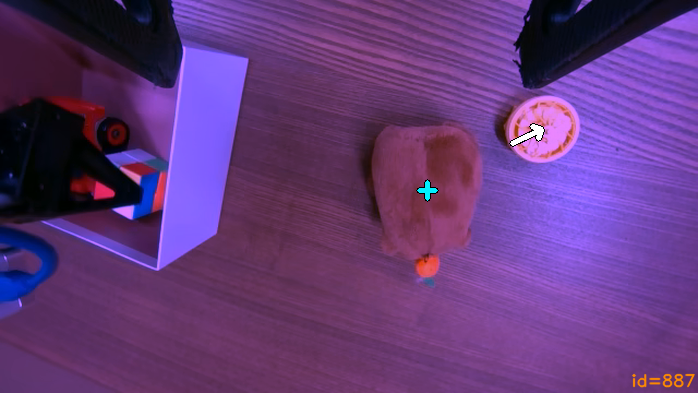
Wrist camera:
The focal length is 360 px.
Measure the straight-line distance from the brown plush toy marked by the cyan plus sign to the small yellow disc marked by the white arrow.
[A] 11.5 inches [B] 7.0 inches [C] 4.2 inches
C
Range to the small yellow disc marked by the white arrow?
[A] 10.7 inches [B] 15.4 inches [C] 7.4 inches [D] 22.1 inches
A
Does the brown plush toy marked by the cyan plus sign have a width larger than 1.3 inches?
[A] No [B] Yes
B
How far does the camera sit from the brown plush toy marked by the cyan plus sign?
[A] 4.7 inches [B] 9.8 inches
B
